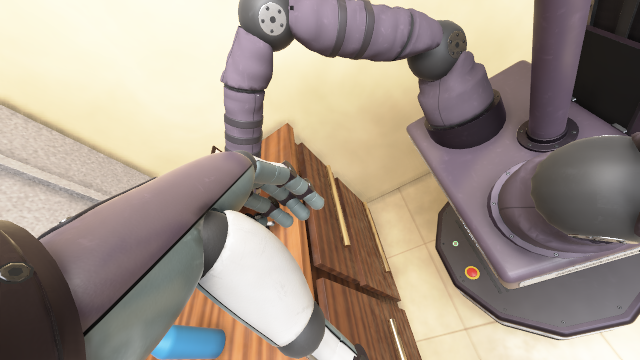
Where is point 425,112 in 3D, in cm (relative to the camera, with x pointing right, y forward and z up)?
(25.3, 57.8, 16.2)

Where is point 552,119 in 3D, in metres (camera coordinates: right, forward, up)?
(0.401, 0.417, 0.104)

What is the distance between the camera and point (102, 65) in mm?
802

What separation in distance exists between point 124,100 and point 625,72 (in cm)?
130.6

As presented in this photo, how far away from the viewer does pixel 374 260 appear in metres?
1.10

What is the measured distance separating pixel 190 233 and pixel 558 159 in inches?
14.04

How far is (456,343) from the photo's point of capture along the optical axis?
3.371 ft

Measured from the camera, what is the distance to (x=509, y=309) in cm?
80.2

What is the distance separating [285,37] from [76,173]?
3.387 feet

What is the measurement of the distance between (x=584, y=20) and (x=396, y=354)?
37.14 inches

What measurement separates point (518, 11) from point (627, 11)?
0.74m

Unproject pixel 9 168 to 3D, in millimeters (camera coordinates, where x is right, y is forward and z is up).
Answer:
(-968, 753, 36)

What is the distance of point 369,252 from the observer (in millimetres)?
1093

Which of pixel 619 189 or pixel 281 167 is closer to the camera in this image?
pixel 281 167

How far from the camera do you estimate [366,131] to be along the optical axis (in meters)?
1.18

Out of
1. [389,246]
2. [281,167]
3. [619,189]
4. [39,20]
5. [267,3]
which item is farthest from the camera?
[389,246]

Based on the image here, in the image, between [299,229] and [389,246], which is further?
[389,246]

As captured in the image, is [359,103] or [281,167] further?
[359,103]

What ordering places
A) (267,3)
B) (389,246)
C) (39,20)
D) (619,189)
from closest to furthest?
(619,189)
(267,3)
(39,20)
(389,246)

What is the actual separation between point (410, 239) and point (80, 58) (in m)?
1.58

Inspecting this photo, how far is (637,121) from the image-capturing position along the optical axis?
0.38 meters

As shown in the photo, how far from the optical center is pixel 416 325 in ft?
3.73

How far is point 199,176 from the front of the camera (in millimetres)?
87
